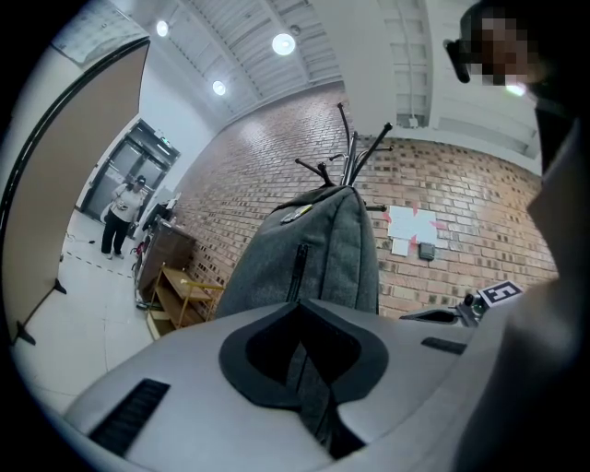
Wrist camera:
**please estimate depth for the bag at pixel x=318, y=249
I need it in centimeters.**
Looks like 17.7 centimeters.

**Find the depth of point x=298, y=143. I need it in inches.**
Estimated at 56.7 inches.

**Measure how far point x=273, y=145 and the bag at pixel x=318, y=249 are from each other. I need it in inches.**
Close to 76.2 inches.

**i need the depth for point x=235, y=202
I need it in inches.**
The depth is 57.0 inches.

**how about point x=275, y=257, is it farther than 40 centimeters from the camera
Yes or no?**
No

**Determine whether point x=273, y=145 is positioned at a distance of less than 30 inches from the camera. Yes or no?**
No

